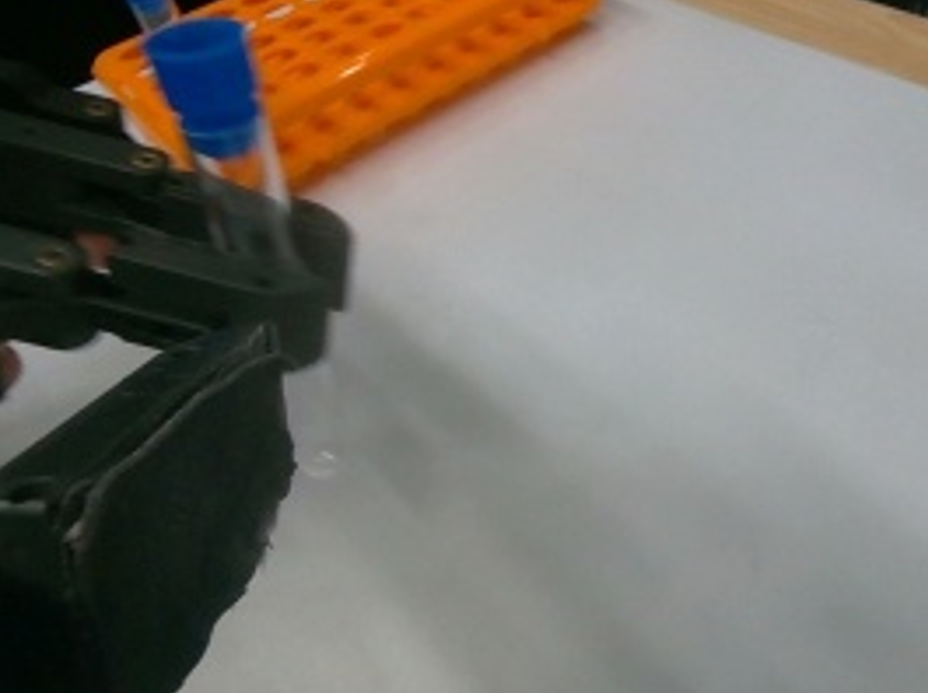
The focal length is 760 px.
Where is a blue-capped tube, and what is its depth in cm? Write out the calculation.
Location: (197, 47)
Endpoints: (192, 151), (266, 130)
Apparent size = sqrt((266 - 192)^2 + (151 - 130)^2) = 77 px
Real size: about 1.2 cm
Distance = focal length * real size / apparent size = 760 * 1.2 / 77 = 11.8 cm
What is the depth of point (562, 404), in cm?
26.1
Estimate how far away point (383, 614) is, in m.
0.22
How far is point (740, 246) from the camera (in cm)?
30.3
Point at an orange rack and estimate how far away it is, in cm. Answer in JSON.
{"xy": [397, 19], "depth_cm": 36.7}
